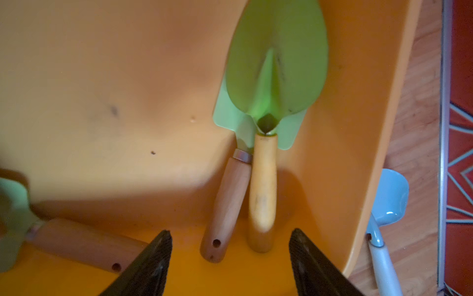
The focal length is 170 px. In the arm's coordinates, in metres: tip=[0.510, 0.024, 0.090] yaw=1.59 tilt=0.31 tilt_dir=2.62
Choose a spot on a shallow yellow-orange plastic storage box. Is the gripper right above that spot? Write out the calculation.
Shallow yellow-orange plastic storage box: at (102, 71)
Spot straight below the gripper: (223, 198)
Error right in the picture ≈ -0.087 m
Error up in the picture ≈ 0.093 m
Picture right, in the arm's axes = (cos(yaw), sin(yaw)) = (cos(1.59), sin(1.59)) = (-0.019, 1.000)
Picture up, in the arm's axes = (-sin(yaw), cos(yaw)) = (-1.000, -0.019)
Move = error right × picture right + error up × picture up = -0.087 × (-0.019, 1.000) + 0.093 × (-1.000, -0.019) = (-0.091, -0.089) m
New position = tip + move = (0.510, 0.024) + (-0.091, -0.089) = (0.419, -0.065) m
Distance to move = √((-0.091)² + (-0.089)²) = 0.127 m
Lined up (within 0.02 m)? 0.127 ≥ 0.02, so no
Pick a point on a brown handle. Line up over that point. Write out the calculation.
Brown handle: at (226, 204)
Spot straight below the gripper: (223, 198)
Error right in the picture ≈ 0.002 m
Error up in the picture ≈ -0.005 m
Picture right, in the arm's axes = (cos(yaw), sin(yaw)) = (cos(1.59), sin(1.59)) = (-0.019, 1.000)
Picture up, in the arm's axes = (-sin(yaw), cos(yaw)) = (-1.000, -0.019)
Move = error right × picture right + error up × picture up = 0.002 × (-0.019, 1.000) + (-0.005) × (-1.000, -0.019) = (0.005, 0.002) m
New position = tip + move = (0.510, 0.024) + (0.005, 0.002) = (0.515, 0.026) m
Distance to move = √(0.005² + 0.002²) = 0.005 m
Already lined up (within 0.02 m)? 0.005 < 0.02, so yes
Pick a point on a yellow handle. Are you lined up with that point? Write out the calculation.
Yellow handle: at (263, 184)
Spot straight below the gripper: (223, 198)
Error right in the picture ≈ 0.031 m
Error up in the picture ≈ 0.012 m
Picture right, in the arm's axes = (cos(yaw), sin(yaw)) = (cos(1.59), sin(1.59)) = (-0.019, 1.000)
Picture up, in the arm's axes = (-sin(yaw), cos(yaw)) = (-1.000, -0.019)
Move = error right × picture right + error up × picture up = 0.031 × (-0.019, 1.000) + 0.012 × (-1.000, -0.019) = (-0.013, 0.031) m
New position = tip + move = (0.510, 0.024) + (-0.013, 0.031) = (0.497, 0.055) m
Distance to move = √((-0.013)² + 0.031²) = 0.034 m
Lined up (within 0.02 m)? 0.034 ≥ 0.02, so no
